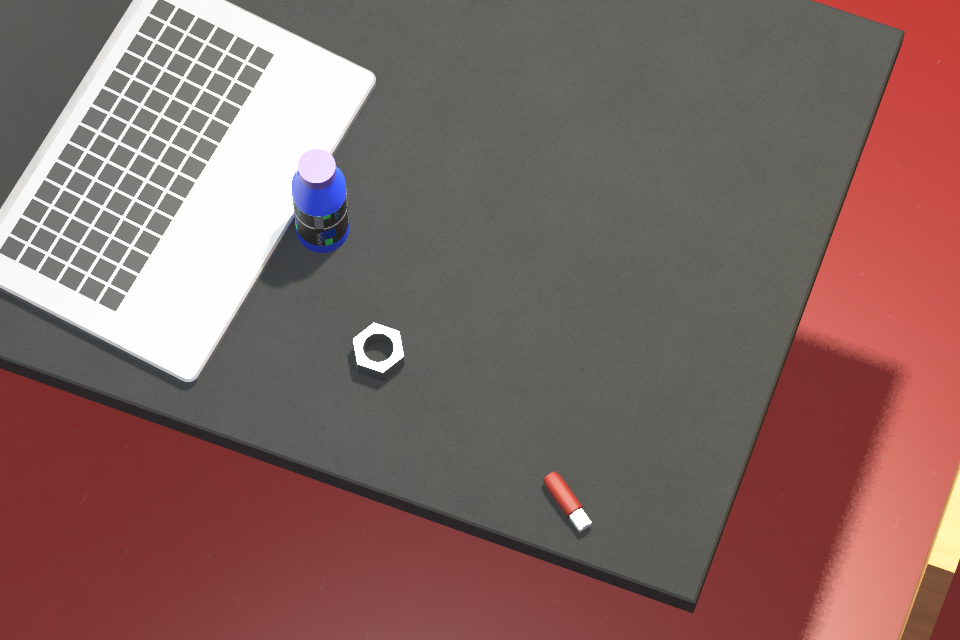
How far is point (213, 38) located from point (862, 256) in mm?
869

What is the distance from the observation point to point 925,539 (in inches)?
144.04

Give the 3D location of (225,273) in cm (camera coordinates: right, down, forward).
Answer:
(-20.8, -3.8, 309.1)

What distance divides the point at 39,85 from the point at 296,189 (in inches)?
9.78

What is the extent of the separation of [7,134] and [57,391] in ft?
2.162

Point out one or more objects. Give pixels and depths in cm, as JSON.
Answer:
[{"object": "nut", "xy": [373, 337], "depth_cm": 306.9}, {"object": "laptop", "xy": [155, 163], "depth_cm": 312.7}]

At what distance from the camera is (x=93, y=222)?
122.35 inches

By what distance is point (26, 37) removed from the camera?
3.091 metres

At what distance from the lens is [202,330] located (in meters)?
3.073

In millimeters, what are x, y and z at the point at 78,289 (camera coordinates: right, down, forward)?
(-328, -25, 3086)

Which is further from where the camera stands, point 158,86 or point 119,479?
point 119,479

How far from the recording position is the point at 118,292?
308.4cm

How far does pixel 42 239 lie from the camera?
3101mm

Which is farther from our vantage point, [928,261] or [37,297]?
[928,261]

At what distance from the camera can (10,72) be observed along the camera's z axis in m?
3.085

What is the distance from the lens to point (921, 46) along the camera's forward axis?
385.4cm

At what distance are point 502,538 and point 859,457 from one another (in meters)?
0.750
